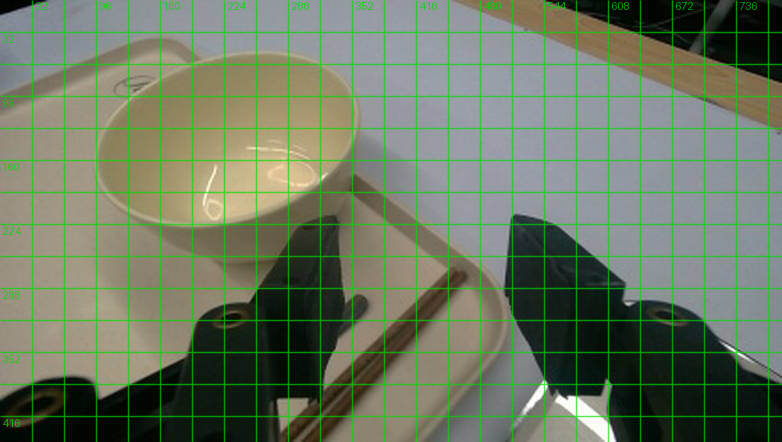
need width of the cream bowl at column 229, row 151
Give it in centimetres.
To fit around the cream bowl at column 229, row 151, the fingers should spread 11.4 centimetres.

